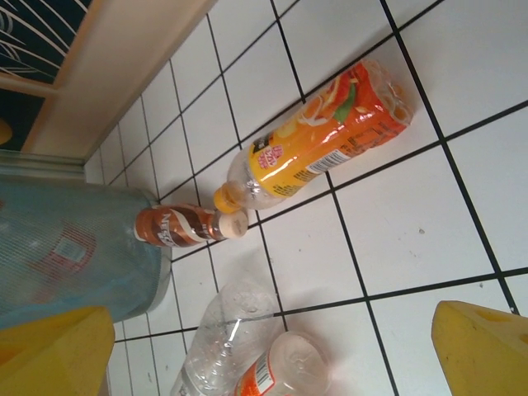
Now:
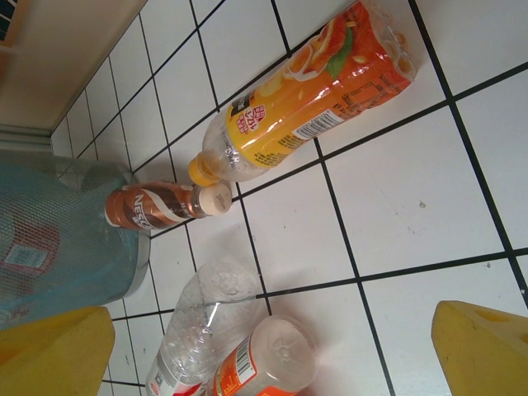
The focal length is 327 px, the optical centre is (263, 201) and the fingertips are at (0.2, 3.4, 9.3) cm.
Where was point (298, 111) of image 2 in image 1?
[310, 150]
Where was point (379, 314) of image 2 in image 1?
[386, 331]
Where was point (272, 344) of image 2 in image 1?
[289, 357]
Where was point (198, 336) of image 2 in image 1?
[220, 350]
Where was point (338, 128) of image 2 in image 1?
[345, 164]
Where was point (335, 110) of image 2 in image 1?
[342, 149]
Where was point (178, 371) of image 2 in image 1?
[201, 384]
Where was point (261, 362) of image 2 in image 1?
[278, 373]
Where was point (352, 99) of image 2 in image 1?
[357, 141]
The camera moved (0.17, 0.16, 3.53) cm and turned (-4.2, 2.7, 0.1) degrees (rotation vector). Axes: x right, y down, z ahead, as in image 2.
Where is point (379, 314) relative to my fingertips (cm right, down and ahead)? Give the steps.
In image 1: (386, 331)
Lens distortion: small
With the camera's turn undone = (386, 331) rotated by (4.2, -2.7, -0.1) degrees = (366, 302)
Shift in x = 366 - 379 = -13 px
Pixels from centre = 366 - 263 = 103 px
Depth = (focal length * move right - pixels from centre * move ahead) / shift = (327 * 0.17 - 103 * 3.53) / (-13) = (55.59 - 363.59) / (-13) = -308 / (-13) = 23.7 cm
Right of the camera = (x - centre x) * depth / focal length = (379 - 263) * 23.7 / 327 = 8.4 cm
Down from the camera = (y - centre y) * depth / focal length = (314 - 201) * 23.7 / 327 = 8.2 cm
From the fingertips = (right, down, depth) - fingertips = (8.4, 8.2, 23.7) - (0.2, 3.4, 9.3) = (8.2, 4.8, 14.4) cm
Would closing now pinch that exact spot? no
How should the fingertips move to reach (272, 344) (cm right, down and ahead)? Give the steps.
In image 1: (289, 357)
Lens distortion: small
With the camera's turn undone = (289, 357) rotated by (4.2, -2.7, -0.1) degrees = (273, 328)
Shift in y = 328 - 344 = -16 px
Pixels from centre = 328 - 201 = 127 px
Depth = (focal length * move down - pixels from centre * move ahead) / shift = (327 * 0.16 - 127 * 3.53) / (-16) = (52.32 - 448.31) / (-16) = -395.99 / (-16) = 24.7 cm
Right of the camera = (x - centre x) * depth / focal length = (272 - 263) * 24.7 / 327 = 0.7 cm
Down from the camera = (y - centre y) * depth / focal length = (344 - 201) * 24.7 / 327 = 10.8 cm
From the fingertips = (right, down, depth) - fingertips = (0.7, 10.8, 24.7) - (0.2, 3.4, 9.3) = (0.5, 7.4, 15.4) cm
Would closing now pinch that exact spot? no
